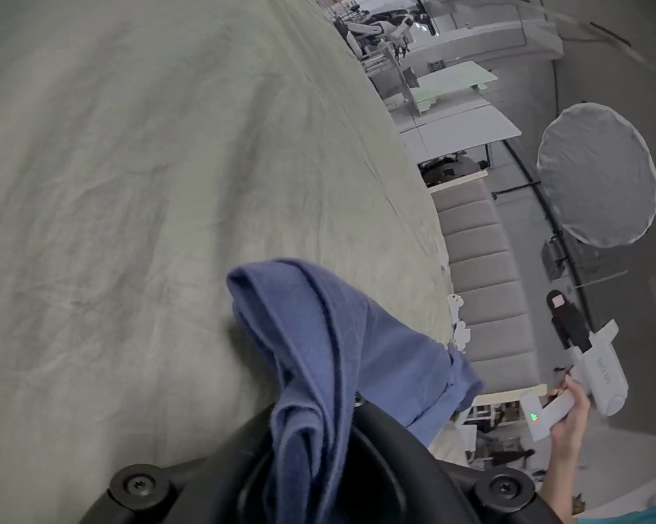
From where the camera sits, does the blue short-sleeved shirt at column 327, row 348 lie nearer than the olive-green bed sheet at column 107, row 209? No
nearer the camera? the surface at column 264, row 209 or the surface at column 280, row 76 The surface at column 264, row 209
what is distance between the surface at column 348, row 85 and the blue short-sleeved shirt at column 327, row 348 Approx. 47.0 cm
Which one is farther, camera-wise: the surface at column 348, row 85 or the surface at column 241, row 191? The surface at column 348, row 85
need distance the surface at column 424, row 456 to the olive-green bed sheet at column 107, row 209 Approx. 11.5 cm
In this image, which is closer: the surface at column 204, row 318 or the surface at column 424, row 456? The surface at column 424, row 456
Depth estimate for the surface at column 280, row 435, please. Approx. 6.5 cm
